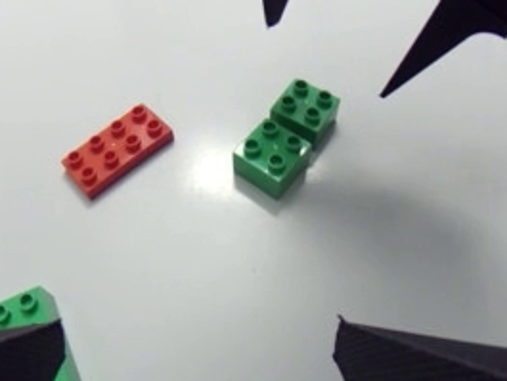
<question>Does the green square brick near column 274, row 154 surpass 10 mm in width? Reply YES or NO.</question>
<answer>YES</answer>
